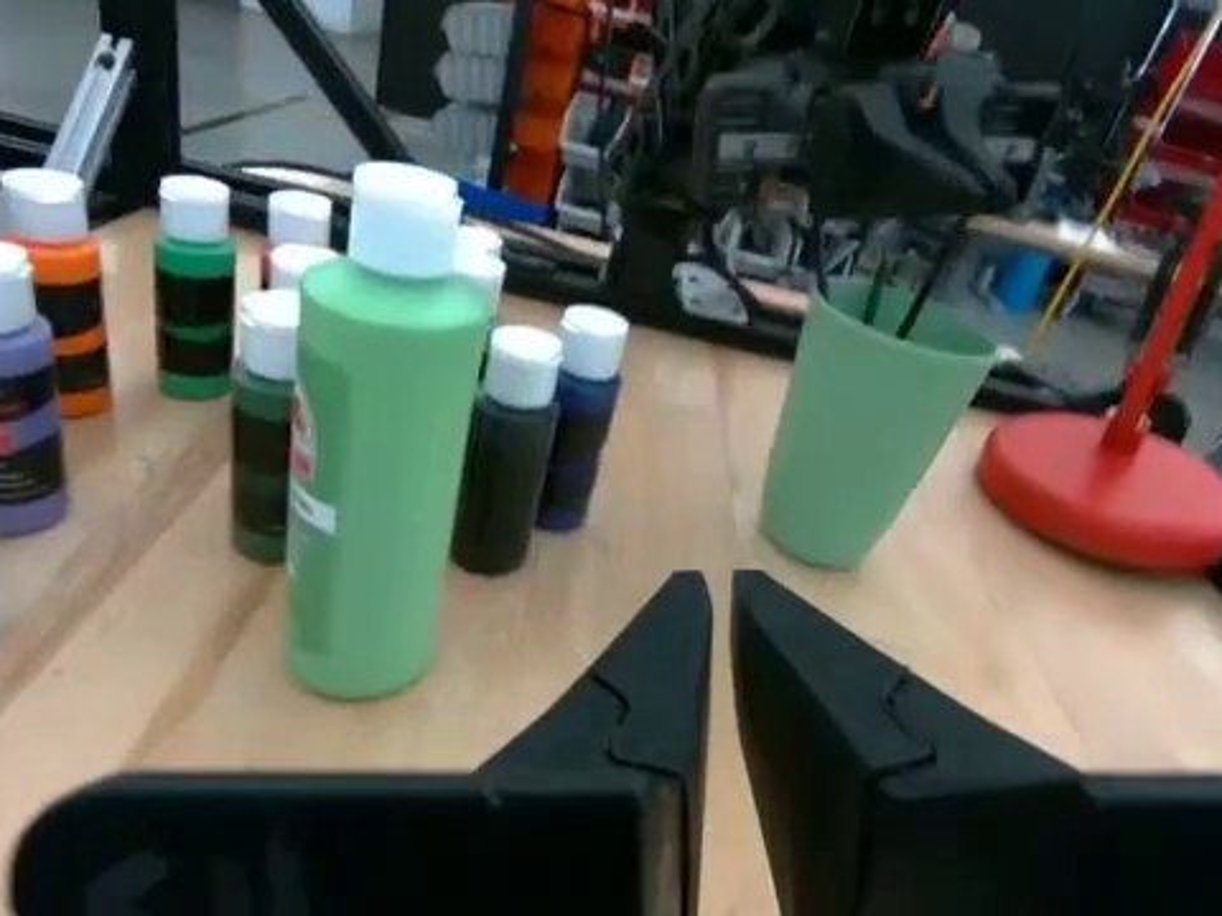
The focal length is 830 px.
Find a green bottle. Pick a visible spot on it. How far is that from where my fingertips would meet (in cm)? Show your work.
Where the fingertips would meet: at (714, 604), depth ≈ 10.9 cm
Green bottle: at (395, 319), depth ≈ 20.3 cm
Forward = object depth − fingertip depth = 20.3 − 10.9 = 9.4 cm
Right of the fingertips ≈ -6.9 cm
Down from the fingertips ≈ -5.4 cm
Total distance = √(forward² + right² + down²) = √(9.4² + (-6.9)² + (-5.4)²) = 12.9 cm
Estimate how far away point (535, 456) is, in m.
0.31
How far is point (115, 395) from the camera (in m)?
0.38
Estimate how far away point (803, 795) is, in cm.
7.4
